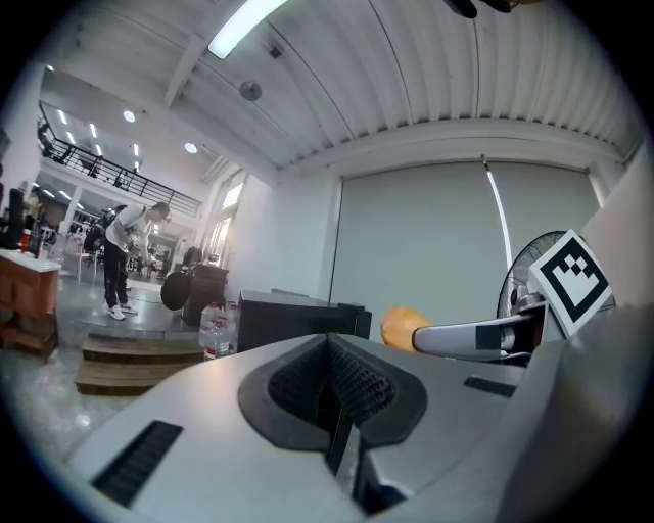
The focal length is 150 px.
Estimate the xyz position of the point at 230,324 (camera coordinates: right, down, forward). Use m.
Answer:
(-1.080, 0.746, 1.521)

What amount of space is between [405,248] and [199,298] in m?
2.788

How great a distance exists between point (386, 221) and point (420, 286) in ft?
2.618

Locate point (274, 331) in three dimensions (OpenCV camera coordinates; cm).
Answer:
(-14.6, 20.8, 40.6)

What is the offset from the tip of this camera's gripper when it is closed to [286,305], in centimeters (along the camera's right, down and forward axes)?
(-12.2, 8.4, 32.4)

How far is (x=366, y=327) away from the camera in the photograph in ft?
1.674

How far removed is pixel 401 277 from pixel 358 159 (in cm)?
158.1

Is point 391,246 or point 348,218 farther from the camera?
point 348,218

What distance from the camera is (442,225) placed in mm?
1337

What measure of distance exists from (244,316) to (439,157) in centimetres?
225.1

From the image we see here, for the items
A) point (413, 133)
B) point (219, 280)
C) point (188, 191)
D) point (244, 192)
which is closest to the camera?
point (413, 133)

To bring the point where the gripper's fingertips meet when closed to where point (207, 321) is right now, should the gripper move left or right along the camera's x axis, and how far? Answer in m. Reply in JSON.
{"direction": "left", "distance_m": 1.340}

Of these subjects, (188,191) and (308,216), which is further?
(188,191)

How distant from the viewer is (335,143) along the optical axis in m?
1.871

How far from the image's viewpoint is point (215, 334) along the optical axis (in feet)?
4.242

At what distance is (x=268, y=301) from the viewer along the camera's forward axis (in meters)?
0.416

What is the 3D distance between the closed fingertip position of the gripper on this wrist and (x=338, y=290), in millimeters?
1712

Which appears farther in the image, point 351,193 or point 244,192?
point 244,192

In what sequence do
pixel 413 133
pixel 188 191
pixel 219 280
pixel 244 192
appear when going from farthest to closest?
1. pixel 188 191
2. pixel 244 192
3. pixel 219 280
4. pixel 413 133

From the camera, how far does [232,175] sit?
4.082m

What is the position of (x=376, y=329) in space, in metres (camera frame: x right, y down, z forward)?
(0.526, 0.731, 1.476)

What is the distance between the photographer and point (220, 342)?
4.278 feet

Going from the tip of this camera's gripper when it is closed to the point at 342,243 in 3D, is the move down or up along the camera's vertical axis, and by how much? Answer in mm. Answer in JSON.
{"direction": "up", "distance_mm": 242}

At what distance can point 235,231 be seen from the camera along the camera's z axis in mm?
3085

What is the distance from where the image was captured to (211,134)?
4.724 feet

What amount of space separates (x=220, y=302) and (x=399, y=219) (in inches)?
101.95

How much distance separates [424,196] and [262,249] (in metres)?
2.365
